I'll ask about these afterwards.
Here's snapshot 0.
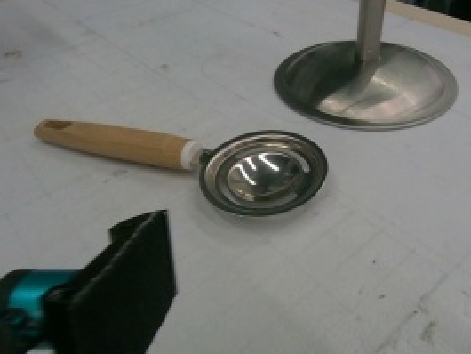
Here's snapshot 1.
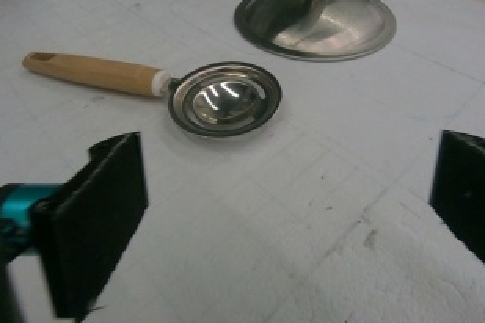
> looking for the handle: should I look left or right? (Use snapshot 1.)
left
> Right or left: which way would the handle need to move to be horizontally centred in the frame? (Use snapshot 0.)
right
